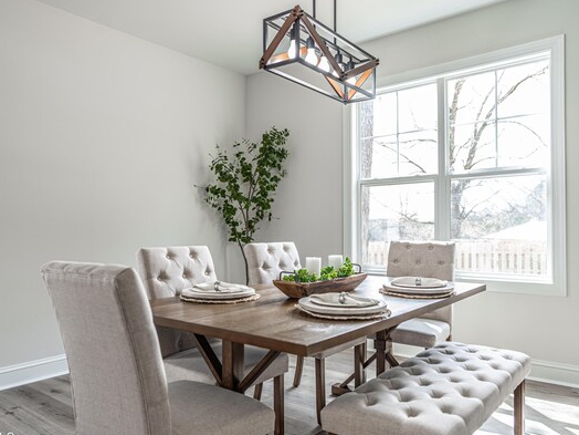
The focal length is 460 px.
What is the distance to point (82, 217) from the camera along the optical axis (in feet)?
11.5

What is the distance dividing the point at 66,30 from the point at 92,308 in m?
3.03

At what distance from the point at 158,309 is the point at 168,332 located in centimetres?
45

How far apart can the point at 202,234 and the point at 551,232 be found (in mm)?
2983

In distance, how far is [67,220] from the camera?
3.41 metres

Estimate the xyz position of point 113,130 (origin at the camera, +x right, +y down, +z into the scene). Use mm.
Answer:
(-1471, -727, 3748)

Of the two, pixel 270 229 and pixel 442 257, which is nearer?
pixel 442 257

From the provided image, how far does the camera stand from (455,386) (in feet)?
5.57

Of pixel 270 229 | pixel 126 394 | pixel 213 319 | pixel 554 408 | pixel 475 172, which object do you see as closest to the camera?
pixel 126 394

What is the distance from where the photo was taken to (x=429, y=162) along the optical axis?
3886 mm

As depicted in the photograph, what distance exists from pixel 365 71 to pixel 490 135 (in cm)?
179

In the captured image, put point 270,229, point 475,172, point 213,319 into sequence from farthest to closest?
point 270,229, point 475,172, point 213,319

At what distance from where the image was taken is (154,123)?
4081 mm

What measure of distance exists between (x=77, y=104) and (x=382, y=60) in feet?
8.45

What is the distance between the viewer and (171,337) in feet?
7.16

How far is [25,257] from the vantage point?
10.4 feet

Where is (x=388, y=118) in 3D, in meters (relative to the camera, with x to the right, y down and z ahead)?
(0.88, -0.87, 4.12)

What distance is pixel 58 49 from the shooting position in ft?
11.1

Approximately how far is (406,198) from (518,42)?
1.41 metres

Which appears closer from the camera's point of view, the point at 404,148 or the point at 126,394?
the point at 126,394

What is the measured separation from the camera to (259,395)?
2564 mm

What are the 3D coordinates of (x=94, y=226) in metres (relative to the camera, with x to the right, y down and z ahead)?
(-1.56, 0.07, 3.58)
